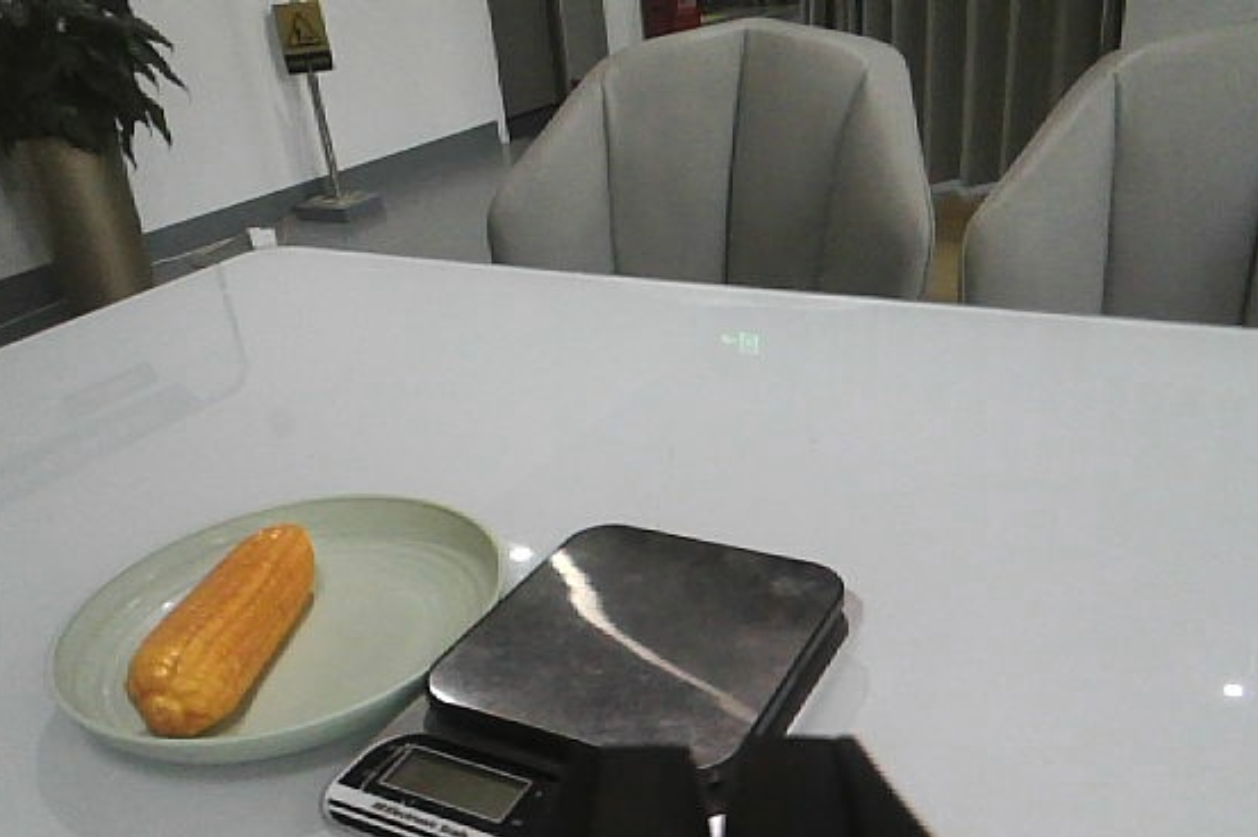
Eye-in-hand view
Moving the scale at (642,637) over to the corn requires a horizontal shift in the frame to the left.
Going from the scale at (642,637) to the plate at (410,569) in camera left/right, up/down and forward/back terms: 12 centimeters left, 2 centimeters up and 11 centimeters forward.
